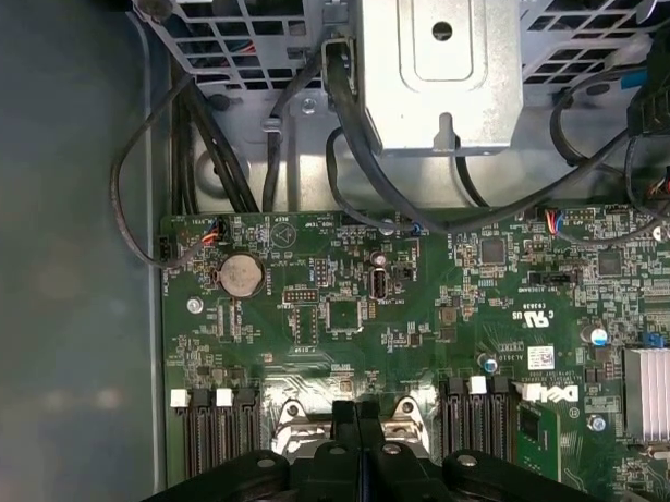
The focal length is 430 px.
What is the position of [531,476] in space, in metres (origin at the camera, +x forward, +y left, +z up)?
(0.099, -0.045, -0.052)

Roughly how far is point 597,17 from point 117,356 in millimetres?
224

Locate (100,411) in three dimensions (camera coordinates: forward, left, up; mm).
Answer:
(157, 86, -59)

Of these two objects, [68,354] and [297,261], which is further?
[297,261]

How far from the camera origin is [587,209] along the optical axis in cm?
21.3

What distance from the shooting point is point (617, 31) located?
0.17m

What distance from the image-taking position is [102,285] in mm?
161

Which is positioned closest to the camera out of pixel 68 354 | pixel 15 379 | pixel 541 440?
pixel 15 379

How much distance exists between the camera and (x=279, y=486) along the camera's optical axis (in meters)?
0.10

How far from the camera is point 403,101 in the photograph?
0.426 ft

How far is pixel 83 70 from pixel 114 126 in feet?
0.09

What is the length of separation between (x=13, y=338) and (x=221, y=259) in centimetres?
10.3

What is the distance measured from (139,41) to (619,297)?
0.854 feet

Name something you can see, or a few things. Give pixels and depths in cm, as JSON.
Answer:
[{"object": "metal drive cage", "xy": [443, 62], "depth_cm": 13.0}]

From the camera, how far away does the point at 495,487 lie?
97mm

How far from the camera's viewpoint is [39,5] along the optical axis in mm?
128

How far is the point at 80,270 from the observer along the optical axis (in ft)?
0.48

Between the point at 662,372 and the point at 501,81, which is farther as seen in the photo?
the point at 662,372
